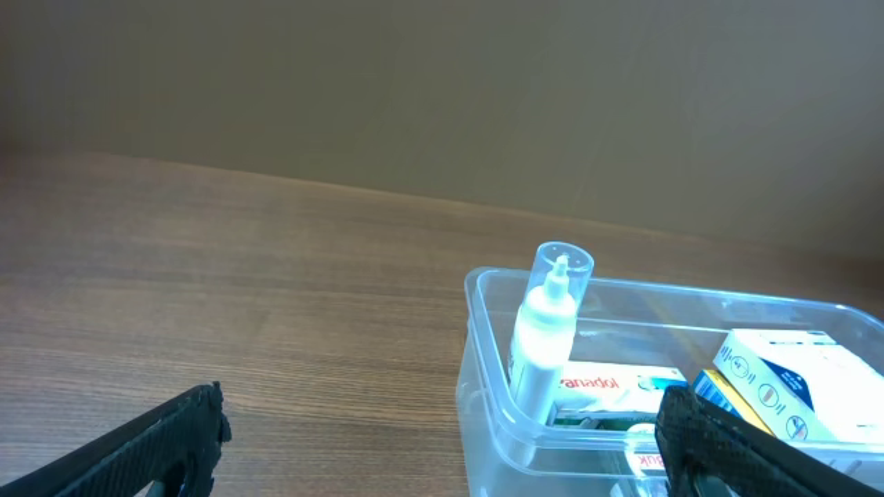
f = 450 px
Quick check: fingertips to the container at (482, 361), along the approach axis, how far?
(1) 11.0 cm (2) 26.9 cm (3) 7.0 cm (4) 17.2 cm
(1) 11.0 cm
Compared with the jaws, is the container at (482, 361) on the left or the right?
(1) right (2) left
(1) right
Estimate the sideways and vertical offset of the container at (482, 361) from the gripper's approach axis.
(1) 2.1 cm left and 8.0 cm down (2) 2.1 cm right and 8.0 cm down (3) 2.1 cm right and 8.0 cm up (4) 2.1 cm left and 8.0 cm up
(2) 2.1 cm right and 8.0 cm down
